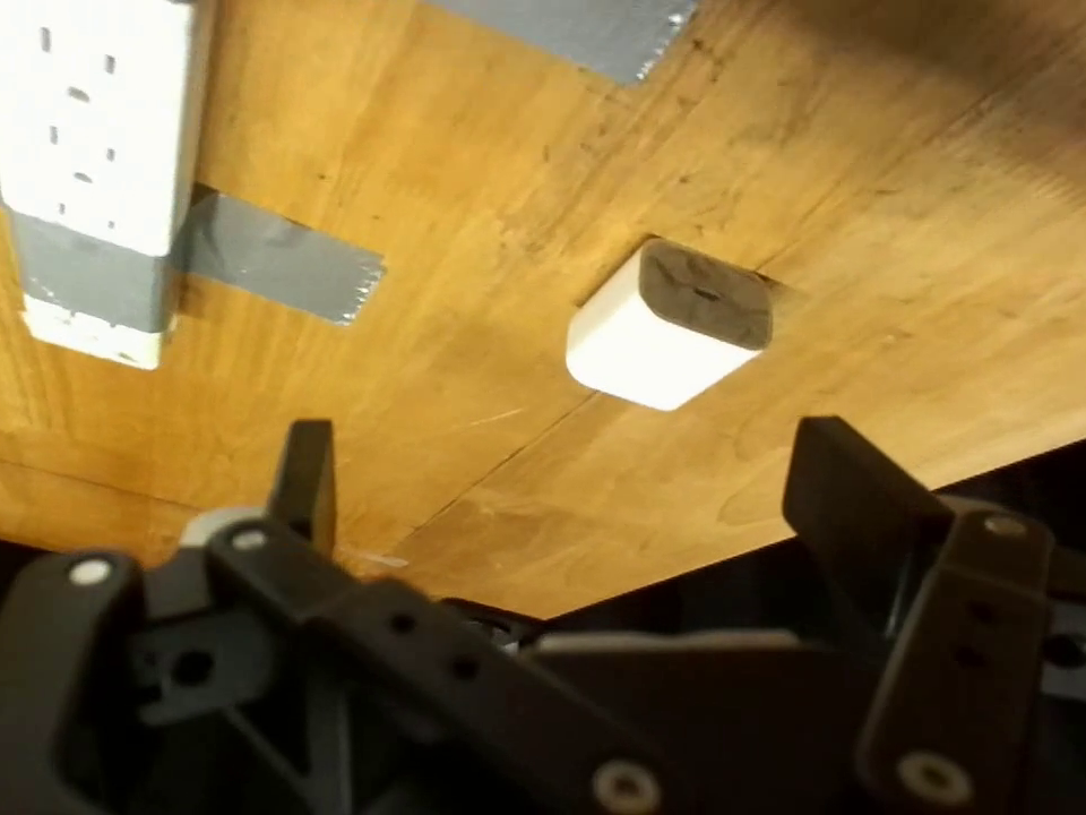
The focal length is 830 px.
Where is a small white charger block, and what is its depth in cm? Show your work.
Position in the image: (672, 324)
Endpoints: (589, 299), (749, 359)
Span in pixels = √((749 - 589)² + (359 - 299)²) = 171 px
True span ≈ 4.9 cm
Depth = focal length · true span / span in pixels = 830 · 4.9 / 171 = 23.8 cm
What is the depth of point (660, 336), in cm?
22.8
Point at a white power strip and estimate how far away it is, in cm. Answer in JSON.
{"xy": [88, 63], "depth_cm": 17.4}
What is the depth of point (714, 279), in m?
0.234
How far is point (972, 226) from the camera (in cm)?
21.1
